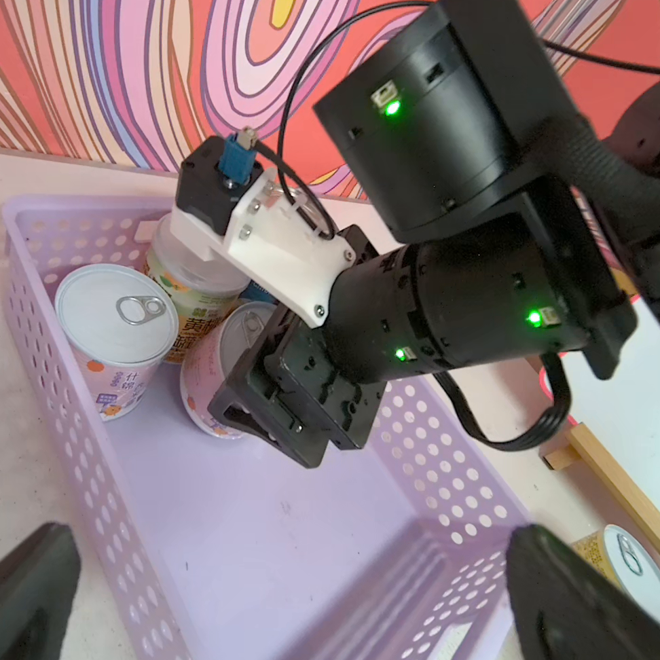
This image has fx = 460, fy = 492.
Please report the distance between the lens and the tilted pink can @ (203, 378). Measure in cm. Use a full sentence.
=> The tilted pink can @ (203, 378) sits 30.2 cm from the camera.
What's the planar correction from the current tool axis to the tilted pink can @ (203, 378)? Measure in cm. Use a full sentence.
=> To line the gripper up with the tilted pink can @ (203, 378) in its own frame, it should move 5.7 cm to the left and 9.6 cm down.
